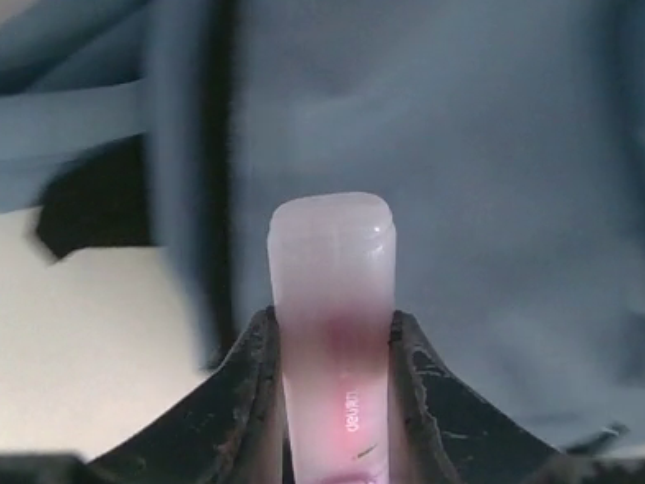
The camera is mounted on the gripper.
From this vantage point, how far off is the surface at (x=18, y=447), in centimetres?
approximately 29.6 centimetres
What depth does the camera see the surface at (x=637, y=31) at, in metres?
approximately 0.275 metres
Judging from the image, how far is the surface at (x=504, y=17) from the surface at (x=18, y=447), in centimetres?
approximately 26.3 centimetres
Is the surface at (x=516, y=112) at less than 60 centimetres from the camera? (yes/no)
yes
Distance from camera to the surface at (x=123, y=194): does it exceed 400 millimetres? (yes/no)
no
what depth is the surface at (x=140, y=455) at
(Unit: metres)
approximately 0.077 metres
